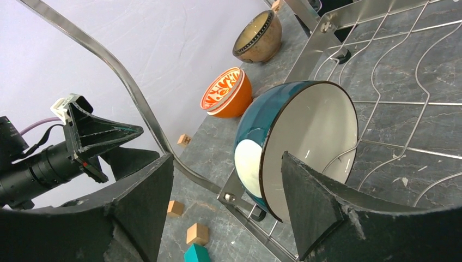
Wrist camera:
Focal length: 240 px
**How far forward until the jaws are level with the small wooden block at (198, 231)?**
0.028 meters.

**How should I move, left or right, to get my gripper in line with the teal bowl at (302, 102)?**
Right.

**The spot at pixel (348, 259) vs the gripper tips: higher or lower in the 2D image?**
Lower.

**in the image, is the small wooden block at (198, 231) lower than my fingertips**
Yes.

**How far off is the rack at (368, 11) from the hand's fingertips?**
0.261 meters.

